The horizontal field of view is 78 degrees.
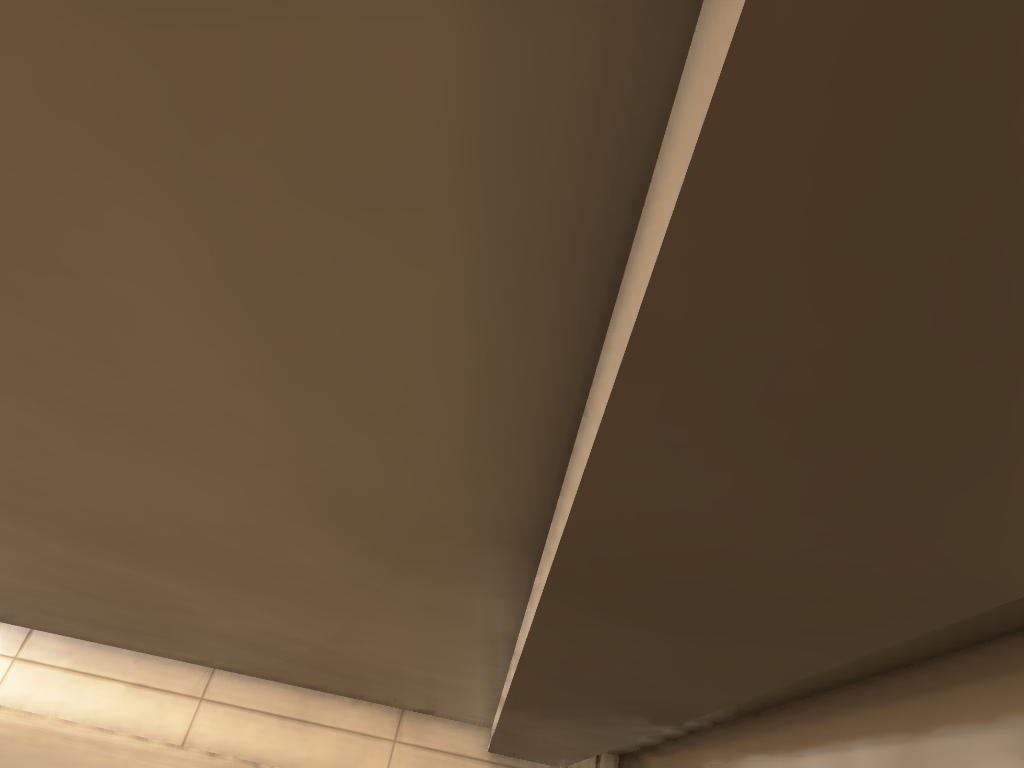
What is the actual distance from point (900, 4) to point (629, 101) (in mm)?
79

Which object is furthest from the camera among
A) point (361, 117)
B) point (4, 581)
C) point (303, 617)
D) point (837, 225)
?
point (4, 581)

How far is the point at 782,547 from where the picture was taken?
25.3 cm

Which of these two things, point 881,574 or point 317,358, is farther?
point 317,358

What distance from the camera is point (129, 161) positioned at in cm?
21.4

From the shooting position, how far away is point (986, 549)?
223mm

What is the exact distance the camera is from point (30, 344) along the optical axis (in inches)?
13.25

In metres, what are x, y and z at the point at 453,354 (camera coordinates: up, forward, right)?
(0.013, 0.273, -0.025)

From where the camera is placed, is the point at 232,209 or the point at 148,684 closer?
the point at 232,209

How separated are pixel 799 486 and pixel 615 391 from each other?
0.077 meters

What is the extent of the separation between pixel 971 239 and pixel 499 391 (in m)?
0.195

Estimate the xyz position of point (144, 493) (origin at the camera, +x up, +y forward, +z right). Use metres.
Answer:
(-0.088, 0.512, -0.296)

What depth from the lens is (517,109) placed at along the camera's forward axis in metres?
0.172

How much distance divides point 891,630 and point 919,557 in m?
0.095

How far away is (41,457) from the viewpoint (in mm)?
486

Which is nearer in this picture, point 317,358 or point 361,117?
point 361,117

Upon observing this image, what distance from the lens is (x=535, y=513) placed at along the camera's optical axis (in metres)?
0.399

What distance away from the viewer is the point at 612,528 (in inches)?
10.58

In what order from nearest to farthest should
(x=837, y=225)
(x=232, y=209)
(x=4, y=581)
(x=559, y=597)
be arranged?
(x=837, y=225) → (x=232, y=209) → (x=559, y=597) → (x=4, y=581)

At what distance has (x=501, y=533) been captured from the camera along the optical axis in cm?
43.9

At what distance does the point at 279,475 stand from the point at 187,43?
303mm

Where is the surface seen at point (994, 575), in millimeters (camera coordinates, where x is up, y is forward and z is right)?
(-72, 239, 181)

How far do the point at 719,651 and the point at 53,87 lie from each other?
1.393 feet
